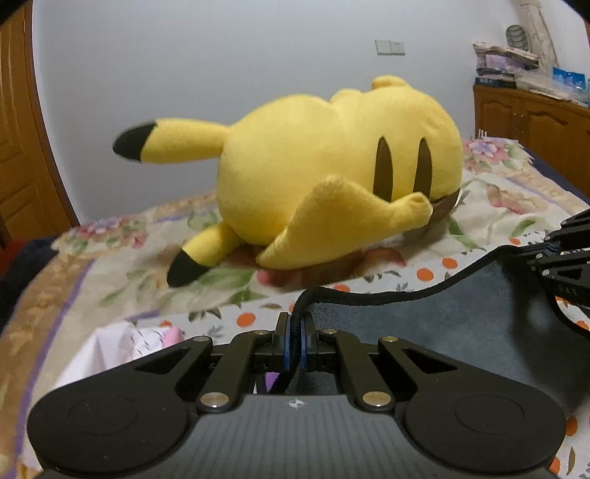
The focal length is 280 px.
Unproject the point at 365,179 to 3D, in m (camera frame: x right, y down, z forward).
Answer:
(0.087, -0.098, 0.339)

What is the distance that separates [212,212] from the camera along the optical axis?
0.581 m

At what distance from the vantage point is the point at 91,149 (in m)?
1.121

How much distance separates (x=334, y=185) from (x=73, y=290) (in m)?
0.473

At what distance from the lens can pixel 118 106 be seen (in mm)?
1044

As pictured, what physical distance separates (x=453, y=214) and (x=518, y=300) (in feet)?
0.859

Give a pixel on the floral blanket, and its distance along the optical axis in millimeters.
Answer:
(111, 265), 443 millimeters

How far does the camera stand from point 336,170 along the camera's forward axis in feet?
1.049

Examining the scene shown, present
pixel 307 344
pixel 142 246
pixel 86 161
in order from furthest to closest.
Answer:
pixel 86 161
pixel 142 246
pixel 307 344

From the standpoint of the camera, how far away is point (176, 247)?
0.482 metres

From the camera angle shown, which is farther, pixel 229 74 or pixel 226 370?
pixel 229 74

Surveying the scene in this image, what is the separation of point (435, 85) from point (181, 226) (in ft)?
5.105

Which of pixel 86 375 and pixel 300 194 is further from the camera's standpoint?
pixel 300 194

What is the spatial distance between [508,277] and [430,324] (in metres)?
0.103

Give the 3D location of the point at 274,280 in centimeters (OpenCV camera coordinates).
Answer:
(-3.0, 3.2, 35.3)

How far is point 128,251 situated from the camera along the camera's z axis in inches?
19.19

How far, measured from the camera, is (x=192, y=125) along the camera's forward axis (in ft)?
1.027

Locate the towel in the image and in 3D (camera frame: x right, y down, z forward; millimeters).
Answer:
(443,324), at (123, 59, 204)

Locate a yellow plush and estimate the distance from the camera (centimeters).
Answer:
(332, 177), 24.8 centimeters

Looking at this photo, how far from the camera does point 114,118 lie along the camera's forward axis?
1.071 metres

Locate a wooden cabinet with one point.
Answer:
(535, 118)
